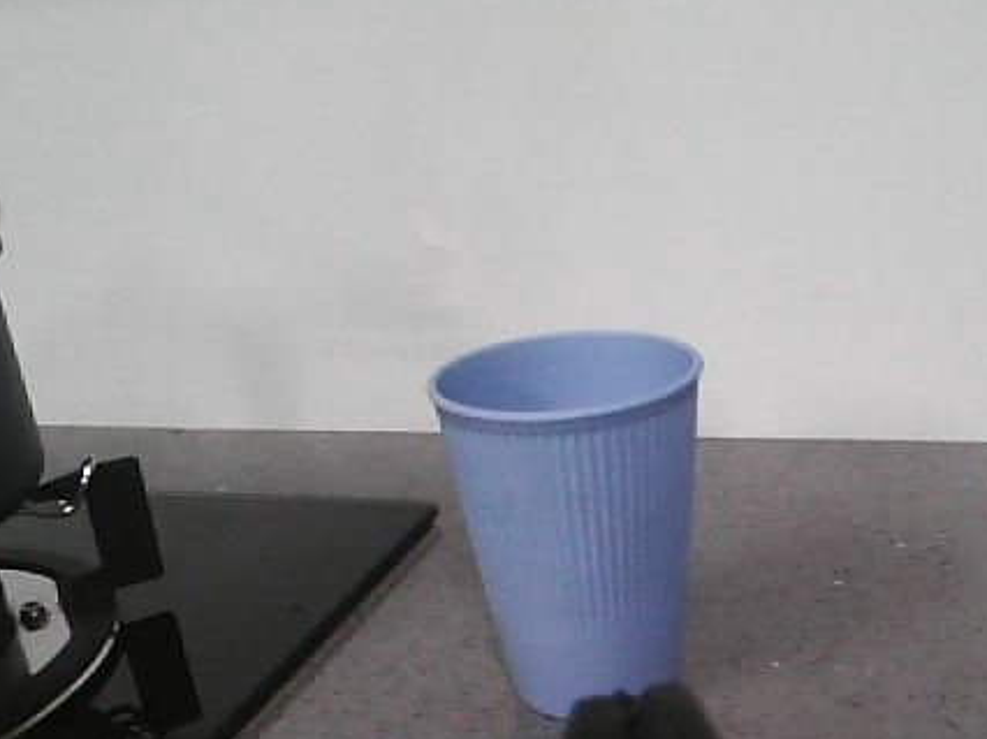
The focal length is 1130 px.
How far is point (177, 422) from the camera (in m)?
0.66
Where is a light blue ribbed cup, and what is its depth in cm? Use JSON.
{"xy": [571, 427], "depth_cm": 30.4}
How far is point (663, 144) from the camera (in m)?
0.53
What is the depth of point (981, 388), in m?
0.54
